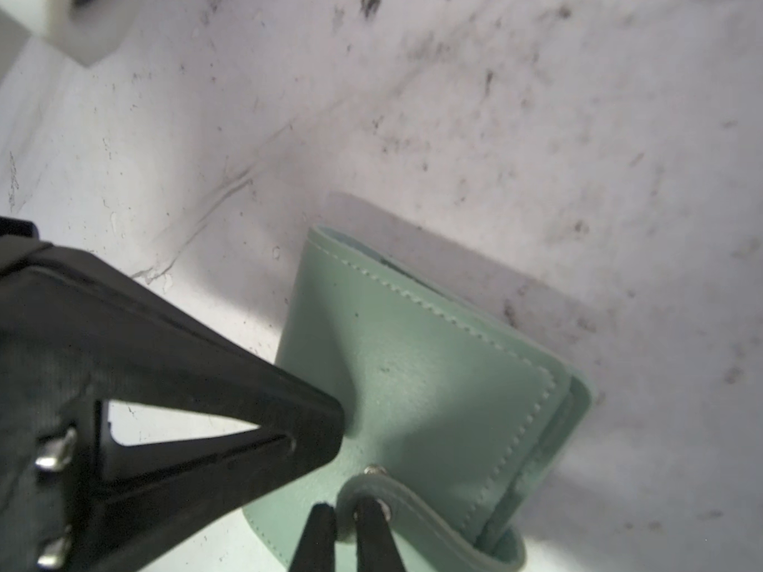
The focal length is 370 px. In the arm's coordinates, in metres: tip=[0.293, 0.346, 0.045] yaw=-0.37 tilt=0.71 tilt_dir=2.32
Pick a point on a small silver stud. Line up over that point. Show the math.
Small silver stud: pixel (370, 471)
Going straight down, the gripper lands at: (395, 471)
Offset right in the image ~ -0.001 m
Offset up in the image ~ 0.007 m
Image right, in the arm's axes = (cos(yaw), sin(yaw)) = (cos(-0.37), sin(-0.37)) = (0.932, -0.362)
Image up, in the arm's axes = (-sin(yaw), cos(yaw)) = (0.362, 0.932)
Move = offset right * image right + offset up * image up = -0.001 * (0.932, -0.362) + 0.007 * (0.362, 0.932) = (0.002, 0.007) m
Goal = tip + move = (0.293, 0.346) + (0.002, 0.007) = (0.295, 0.353) m
Length of the move = sqrt(0.002**2 + 0.007**2) = 0.007 m
Already lined up (within 0.02 m)? 0.007 < 0.02, so yes
